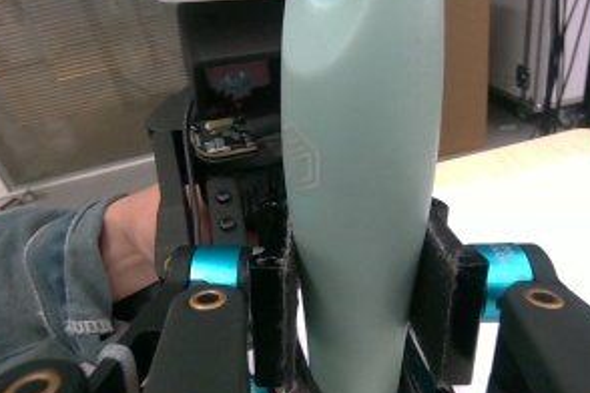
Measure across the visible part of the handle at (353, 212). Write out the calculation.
Physical span ≈ 2.5 cm
Edge pixels: (289, 212), (428, 212)
Span in pixels = 428 − 289 = 139 px
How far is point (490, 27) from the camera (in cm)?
207.5
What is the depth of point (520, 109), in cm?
204.9
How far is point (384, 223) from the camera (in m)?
0.08
